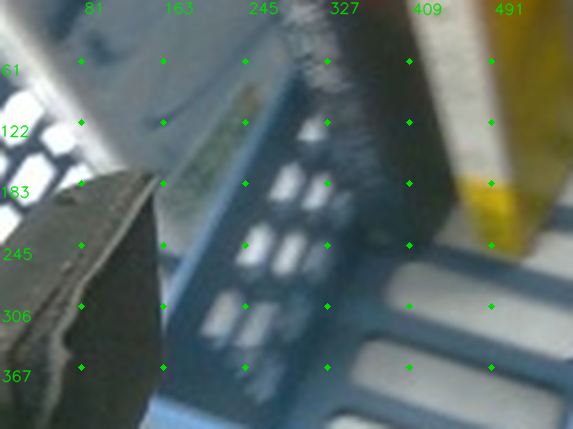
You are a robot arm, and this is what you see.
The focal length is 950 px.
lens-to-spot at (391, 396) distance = 0.26 meters
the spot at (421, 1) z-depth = 0.19 meters
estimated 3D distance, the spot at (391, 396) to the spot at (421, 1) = 0.12 meters
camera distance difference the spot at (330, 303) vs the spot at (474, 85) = 0.07 meters
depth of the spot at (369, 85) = 0.21 meters
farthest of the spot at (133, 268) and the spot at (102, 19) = the spot at (102, 19)
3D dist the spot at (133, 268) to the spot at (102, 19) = 0.16 meters
